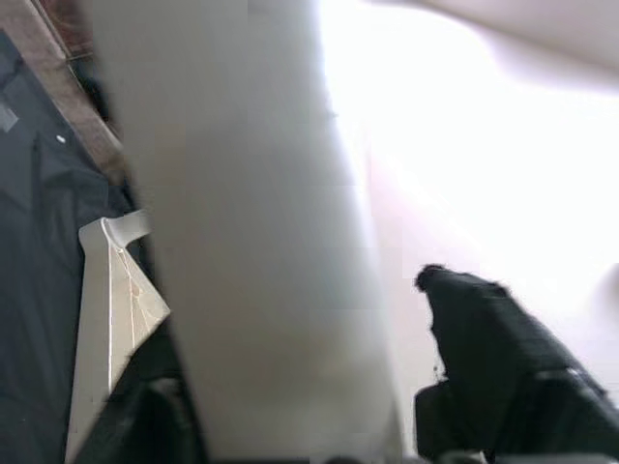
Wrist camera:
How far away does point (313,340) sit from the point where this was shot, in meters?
Roughly 0.060 m from the viewpoint.
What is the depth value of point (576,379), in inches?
Close to 2.4 in.
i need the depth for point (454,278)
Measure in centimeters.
Around 8.9 cm.
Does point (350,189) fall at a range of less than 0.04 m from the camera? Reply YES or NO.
NO
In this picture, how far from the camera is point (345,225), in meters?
I'd estimate 0.061 m.
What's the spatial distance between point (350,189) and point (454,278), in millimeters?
My estimate is 41 mm.
